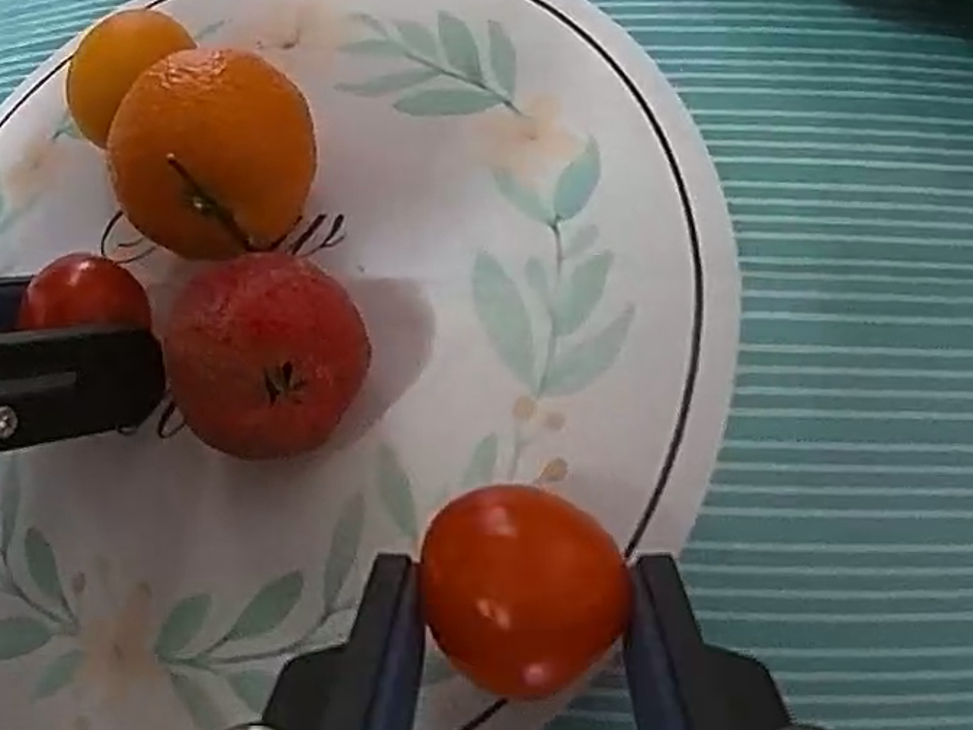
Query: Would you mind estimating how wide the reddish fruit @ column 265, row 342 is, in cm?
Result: 3.4
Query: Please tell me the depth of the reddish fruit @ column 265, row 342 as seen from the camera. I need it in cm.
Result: 13.2
